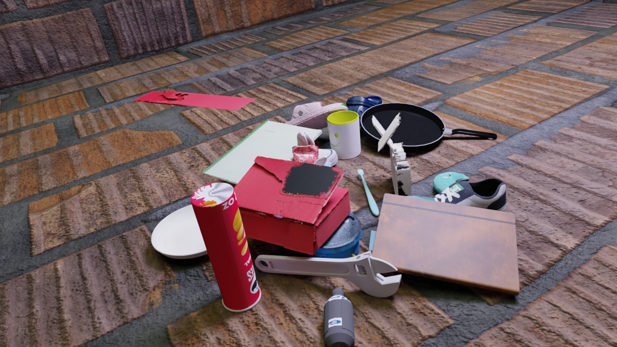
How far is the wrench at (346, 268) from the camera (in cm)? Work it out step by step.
Edges: (258, 255), (399, 286)
Physical size across the view: about 25.0 cm
Size in the image = sqrt((399 - 258)^2 + (286 - 255)^2) = 144 px
Focal length: about 440 px
Distance from the camera = focal length * physical size / size in the image = 440 * 25.0 / 144 = 76.4 cm
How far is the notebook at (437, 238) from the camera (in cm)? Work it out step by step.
Edges: (377, 227), (517, 254)
Physical size across the view: about 25.0 cm
Size in the image = sqrt((517 - 377)^2 + (254 - 227)^2) = 143 px
Distance from the camera = focal length * physical size / size in the image = 440 * 25.0 / 143 = 76.9 cm
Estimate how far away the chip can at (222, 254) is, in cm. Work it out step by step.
Edges: (209, 184), (247, 310)
Physical size across the view: about 21.7 cm
Size in the image = sqrt((247 - 209)^2 + (310 - 184)^2) = 132 px
Distance from the camera = focal length * physical size / size in the image = 440 * 21.7 / 132 = 72.3 cm
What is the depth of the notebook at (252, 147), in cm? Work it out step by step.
Edges: (203, 173), (321, 131)
Physical size across the view: about 30.1 cm
Size in the image = sqrt((321 - 203)^2 + (173 - 131)^2) = 125 px
Distance from the camera = focal length * physical size / size in the image = 440 * 30.1 / 125 = 106.0 cm
